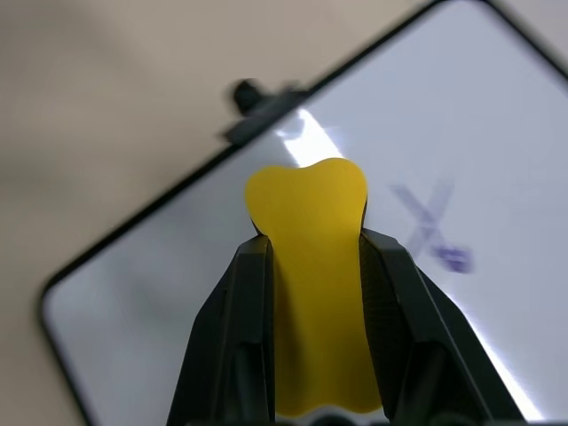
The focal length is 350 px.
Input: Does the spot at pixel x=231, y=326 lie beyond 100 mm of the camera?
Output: no
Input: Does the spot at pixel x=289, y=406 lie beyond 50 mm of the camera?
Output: yes
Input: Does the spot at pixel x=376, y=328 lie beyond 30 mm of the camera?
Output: yes
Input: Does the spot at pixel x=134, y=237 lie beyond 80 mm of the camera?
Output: yes
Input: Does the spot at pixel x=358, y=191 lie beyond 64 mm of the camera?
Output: yes
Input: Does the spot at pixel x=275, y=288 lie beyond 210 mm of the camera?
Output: no
